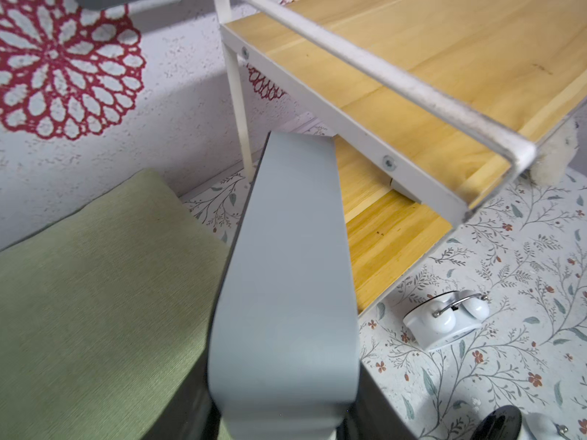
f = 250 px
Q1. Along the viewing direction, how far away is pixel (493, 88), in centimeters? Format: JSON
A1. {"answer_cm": 14.0}

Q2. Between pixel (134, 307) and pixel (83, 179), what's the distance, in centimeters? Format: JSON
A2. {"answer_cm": 26.4}

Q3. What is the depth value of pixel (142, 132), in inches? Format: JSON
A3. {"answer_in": 15.8}

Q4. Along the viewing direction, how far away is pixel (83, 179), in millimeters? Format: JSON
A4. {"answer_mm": 385}

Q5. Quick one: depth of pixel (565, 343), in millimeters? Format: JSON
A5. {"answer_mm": 394}

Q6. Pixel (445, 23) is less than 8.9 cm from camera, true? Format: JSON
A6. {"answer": false}

